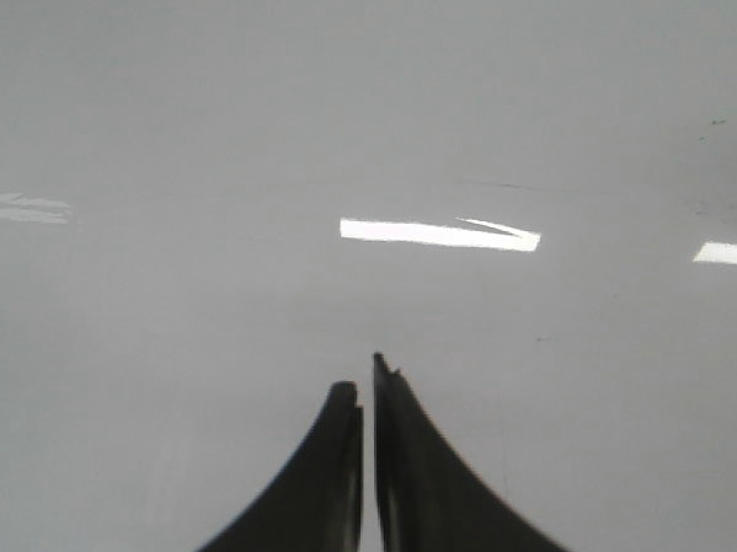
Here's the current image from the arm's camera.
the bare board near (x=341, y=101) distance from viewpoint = 398 millimeters
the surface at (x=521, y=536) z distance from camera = 67 millimeters
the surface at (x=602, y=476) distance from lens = 402 millimeters
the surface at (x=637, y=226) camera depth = 392 millimeters
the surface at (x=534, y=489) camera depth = 404 millimeters
